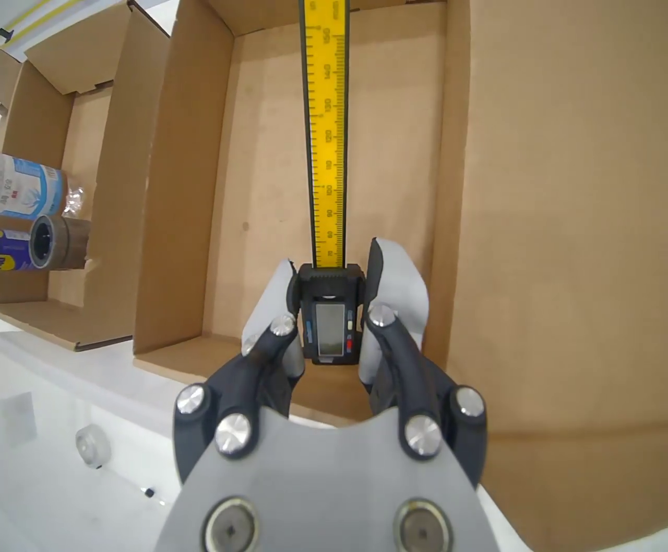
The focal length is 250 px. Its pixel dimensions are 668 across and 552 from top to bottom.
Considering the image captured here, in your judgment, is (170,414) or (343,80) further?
(170,414)

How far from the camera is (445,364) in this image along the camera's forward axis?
0.402 ft

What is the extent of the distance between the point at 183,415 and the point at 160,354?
159 mm

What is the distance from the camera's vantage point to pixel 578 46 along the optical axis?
0.121 metres

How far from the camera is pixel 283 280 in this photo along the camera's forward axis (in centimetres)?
11.1

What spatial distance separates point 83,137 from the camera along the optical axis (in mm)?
301

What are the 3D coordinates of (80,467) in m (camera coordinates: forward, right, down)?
(0.287, -0.330, 0.261)

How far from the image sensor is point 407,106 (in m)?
0.191

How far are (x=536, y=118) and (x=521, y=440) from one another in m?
0.159

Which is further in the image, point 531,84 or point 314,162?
point 531,84

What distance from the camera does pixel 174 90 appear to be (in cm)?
19.1

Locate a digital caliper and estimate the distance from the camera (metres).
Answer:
(326, 130), 0.092 metres

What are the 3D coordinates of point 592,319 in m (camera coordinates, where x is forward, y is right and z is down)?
(0.116, 0.128, 0.026)

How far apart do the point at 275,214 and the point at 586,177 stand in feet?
0.680

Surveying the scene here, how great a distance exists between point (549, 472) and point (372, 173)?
0.205 meters

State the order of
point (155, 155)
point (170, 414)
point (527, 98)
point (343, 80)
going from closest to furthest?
point (343, 80) < point (527, 98) < point (155, 155) < point (170, 414)

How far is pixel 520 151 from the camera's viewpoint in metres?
0.119

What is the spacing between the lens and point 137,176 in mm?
233
